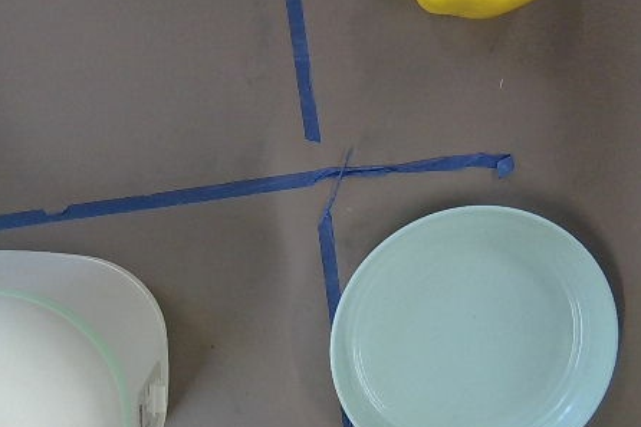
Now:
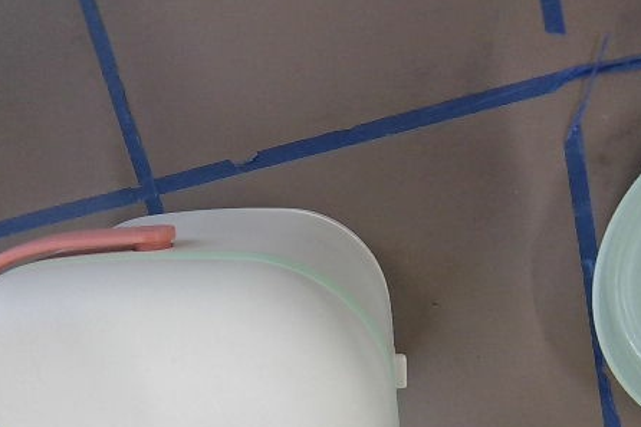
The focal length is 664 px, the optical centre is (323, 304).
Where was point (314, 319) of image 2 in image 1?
[53, 346]
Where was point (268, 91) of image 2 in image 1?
[80, 157]
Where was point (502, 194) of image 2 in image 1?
[269, 261]
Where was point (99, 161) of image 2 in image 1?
out of view
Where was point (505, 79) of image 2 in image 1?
[273, 172]
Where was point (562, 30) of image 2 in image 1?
[318, 140]
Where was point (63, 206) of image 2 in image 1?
out of view
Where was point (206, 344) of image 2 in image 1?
out of view
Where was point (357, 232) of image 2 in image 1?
[149, 281]
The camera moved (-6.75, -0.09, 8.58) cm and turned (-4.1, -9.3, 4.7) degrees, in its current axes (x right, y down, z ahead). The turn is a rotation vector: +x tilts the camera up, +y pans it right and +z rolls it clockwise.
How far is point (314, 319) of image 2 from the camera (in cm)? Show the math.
In image 1: (53, 346)
Lens distortion: small
With the camera's turn undone = (53, 346) rotated by (4.1, 9.3, -4.7) degrees = (174, 314)
Shift in x = 174 - 314 = -140 px
Pixels from centre = 174 - 323 = -149 px
Depth = (focal length · move right - pixels from centre · move ahead) / shift = (664 · (-6.75) - (-149) · 8.58) / (-140) = (-4482 - (-1278.42)) / (-140) = -3203.58 / (-140) = 22.9 cm
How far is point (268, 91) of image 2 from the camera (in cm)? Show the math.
In image 1: (80, 157)
Lens distortion: small
With the camera's turn undone = (80, 157) rotated by (4.1, 9.3, -4.7) degrees = (181, 130)
Shift in x = 181 - 268 = -87 px
Pixels from centre = 181 - 323 = -142 px
Depth = (focal length · move right - pixels from centre · move ahead) / shift = (664 · (-6.75) - (-142) · 8.58) / (-87) = (-4482 - (-1218.36)) / (-87) = -3263.64 / (-87) = 37.5 cm
